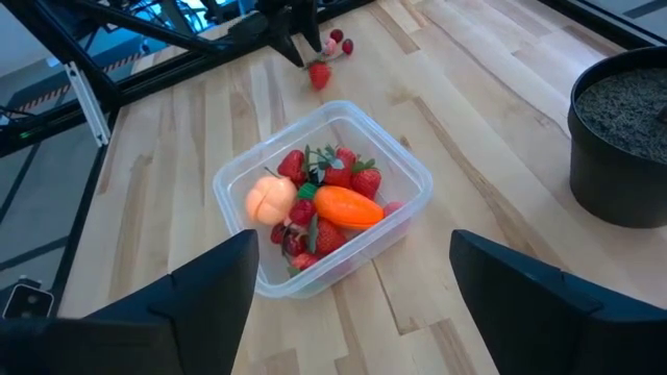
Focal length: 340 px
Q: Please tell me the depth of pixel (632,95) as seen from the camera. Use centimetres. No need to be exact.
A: Around 25 cm.
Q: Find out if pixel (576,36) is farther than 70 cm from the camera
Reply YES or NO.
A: NO
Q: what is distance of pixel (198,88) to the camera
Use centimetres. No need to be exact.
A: 62 cm.
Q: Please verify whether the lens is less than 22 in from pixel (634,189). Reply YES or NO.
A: YES
